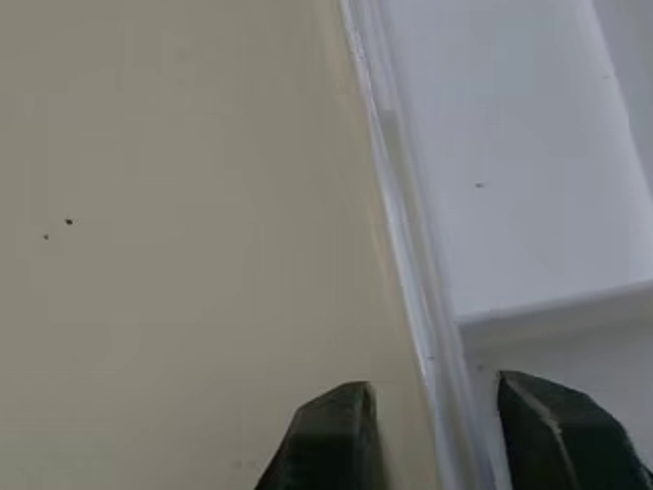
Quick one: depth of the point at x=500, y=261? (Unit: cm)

10.3 centimetres

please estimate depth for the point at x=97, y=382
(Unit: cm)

10.2 centimetres

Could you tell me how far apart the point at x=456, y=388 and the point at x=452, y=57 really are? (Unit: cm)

4.8 centimetres

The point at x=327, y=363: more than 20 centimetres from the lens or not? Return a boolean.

false

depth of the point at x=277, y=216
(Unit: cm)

10.7 centimetres

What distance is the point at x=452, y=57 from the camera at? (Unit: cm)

11.4 centimetres

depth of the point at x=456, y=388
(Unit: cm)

9.5 centimetres

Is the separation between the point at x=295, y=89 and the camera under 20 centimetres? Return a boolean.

true

